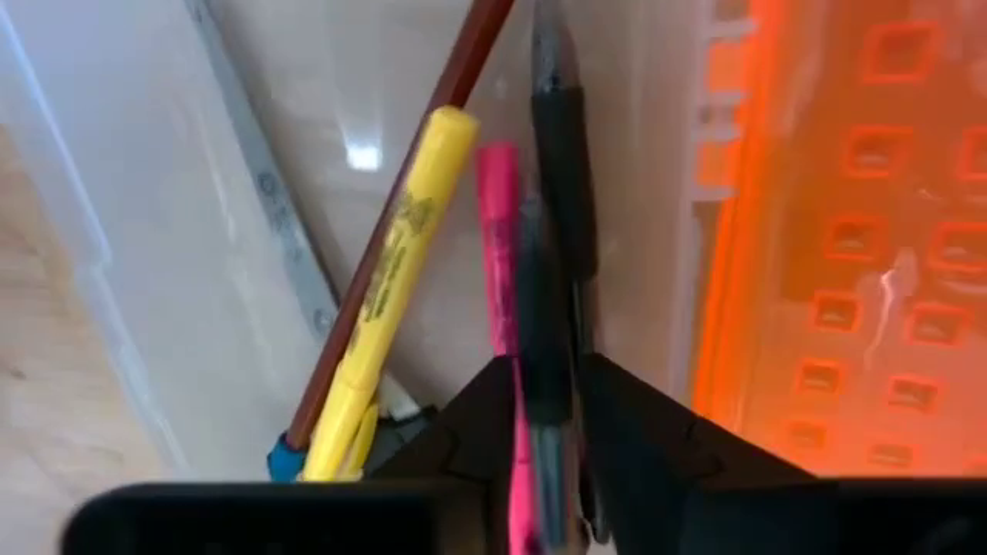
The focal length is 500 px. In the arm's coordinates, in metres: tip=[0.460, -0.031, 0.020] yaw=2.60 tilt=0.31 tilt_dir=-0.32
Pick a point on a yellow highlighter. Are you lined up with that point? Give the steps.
Yellow highlighter: pixel (390, 285)
Going straight down, the gripper lands at: (543, 370)
Offset right in the image ≈ -0.032 m
Offset up in the image ≈ 0.020 m
Image right, in the arm's axes = (cos(yaw), sin(yaw)) = (cos(2.60), sin(2.60)) = (-0.857, 0.516)
Image up, in the arm's axes = (-sin(yaw), cos(yaw)) = (-0.516, -0.857)
Move = offset right × image right + offset up × image up = -0.032 × (-0.857, 0.516) + 0.020 × (-0.516, -0.857) = (0.017, -0.034) m
Goal = tip + move = (0.460, -0.031) + (0.017, -0.034) = (0.477, -0.065) m
Length of the move = √(0.017² + (-0.034)²) = 0.038 m
Lined up (within 0.02 m)? 0.038 ≥ 0.02, so no
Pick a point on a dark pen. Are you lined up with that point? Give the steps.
Dark pen: pixel (543, 315)
Going straight down, the gripper lands at: (543, 370)
Offset right in the image ≈ 0.001 m
Offset up in the image ≈ 0.017 m
Image right, in the arm's axes = (cos(yaw), sin(yaw)) = (cos(2.60), sin(2.60)) = (-0.857, 0.516)
Image up, in the arm's axes = (-sin(yaw), cos(yaw)) = (-0.516, -0.857)
Move = offset right × image right + offset up × image up = 0.001 × (-0.857, 0.516) + 0.017 × (-0.516, -0.857) = (-0.010, -0.014) m
Goal = tip + move = (0.460, -0.031) + (-0.010, -0.014) = (0.450, -0.045) m
Length of the move = √((-0.010)² + (-0.014)²) = 0.017 m
Lined up (within 0.02 m)? 0.017 < 0.02, so yes
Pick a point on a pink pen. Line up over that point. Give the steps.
Pink pen: pixel (497, 232)
Going straight down, the gripper lands at: (543, 370)
Offset right in the image ≈ -0.010 m
Offset up in the image ≈ 0.031 m
Image right, in the arm's axes = (cos(yaw), sin(yaw)) = (cos(2.60), sin(2.60)) = (-0.857, 0.516)
Image up, in the arm's axes = (-sin(yaw), cos(yaw)) = (-0.516, -0.857)
Move = offset right × image right + offset up × image up = -0.010 × (-0.857, 0.516) + 0.031 × (-0.516, -0.857) = (-0.007, -0.032) m
Goal = tip + move = (0.460, -0.031) + (-0.007, -0.032) = (0.453, -0.063) m
Length of the move = √((-0.007)² + (-0.032)²) = 0.033 m
Lined up before moving (within 0.02 m)? 0.033 ≥ 0.02, so no
